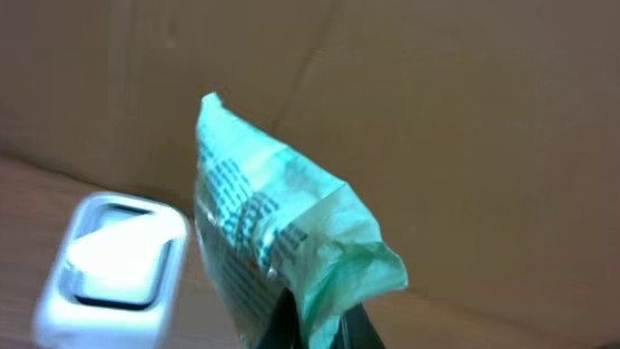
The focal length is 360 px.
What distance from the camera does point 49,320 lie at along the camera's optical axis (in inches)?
11.03

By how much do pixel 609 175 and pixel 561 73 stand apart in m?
0.14

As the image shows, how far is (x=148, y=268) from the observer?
1.015 ft

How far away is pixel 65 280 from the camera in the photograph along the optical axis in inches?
11.23

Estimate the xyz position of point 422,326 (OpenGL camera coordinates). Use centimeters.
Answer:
(15.0, -20.2, -47.6)

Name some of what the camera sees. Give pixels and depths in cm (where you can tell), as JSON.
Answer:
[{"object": "white barcode scanner", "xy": [111, 272], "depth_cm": 29.8}, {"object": "crinkled teal-green packet", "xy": [266, 233]}]

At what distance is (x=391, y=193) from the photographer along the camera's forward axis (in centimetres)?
37.8

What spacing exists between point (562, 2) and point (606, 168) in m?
0.18

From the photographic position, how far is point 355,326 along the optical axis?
70 mm

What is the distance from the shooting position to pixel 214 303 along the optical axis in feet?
1.27

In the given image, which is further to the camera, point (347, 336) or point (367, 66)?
point (367, 66)

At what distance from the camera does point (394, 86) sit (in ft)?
0.93

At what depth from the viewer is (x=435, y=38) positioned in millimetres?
249

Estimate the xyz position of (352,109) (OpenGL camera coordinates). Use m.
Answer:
(0.036, 0.054, -0.305)

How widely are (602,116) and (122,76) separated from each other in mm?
392

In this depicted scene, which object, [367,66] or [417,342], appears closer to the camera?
[367,66]

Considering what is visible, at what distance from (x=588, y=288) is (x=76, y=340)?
591 millimetres

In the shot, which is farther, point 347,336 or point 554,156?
point 554,156
